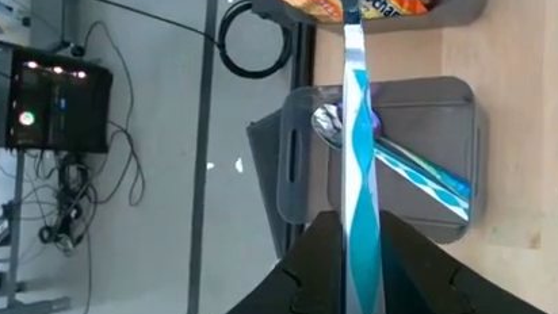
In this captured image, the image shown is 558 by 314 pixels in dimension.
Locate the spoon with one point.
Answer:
(350, 104)

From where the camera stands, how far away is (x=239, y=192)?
5.839ft

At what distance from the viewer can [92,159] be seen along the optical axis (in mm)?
2505

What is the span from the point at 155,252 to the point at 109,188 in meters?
0.503

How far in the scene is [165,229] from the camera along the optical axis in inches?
81.19

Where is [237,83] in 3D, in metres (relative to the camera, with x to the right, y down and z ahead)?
(-0.167, -0.304, 1.822)

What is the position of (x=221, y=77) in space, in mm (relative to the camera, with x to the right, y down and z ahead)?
(-241, -337, 1885)

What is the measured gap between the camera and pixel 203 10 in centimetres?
199.2

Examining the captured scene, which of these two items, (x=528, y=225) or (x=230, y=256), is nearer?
(x=528, y=225)

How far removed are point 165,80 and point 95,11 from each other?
84.5 cm

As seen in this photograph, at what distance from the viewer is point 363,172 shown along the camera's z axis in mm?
95

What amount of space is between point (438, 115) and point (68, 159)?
2.532 meters

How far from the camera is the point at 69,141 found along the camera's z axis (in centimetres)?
231.2

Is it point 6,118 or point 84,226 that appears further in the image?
point 84,226

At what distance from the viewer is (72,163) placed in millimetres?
2561

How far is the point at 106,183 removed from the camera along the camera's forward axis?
7.878ft

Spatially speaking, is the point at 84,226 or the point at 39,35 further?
the point at 39,35

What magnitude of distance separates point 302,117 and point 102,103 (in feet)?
7.133
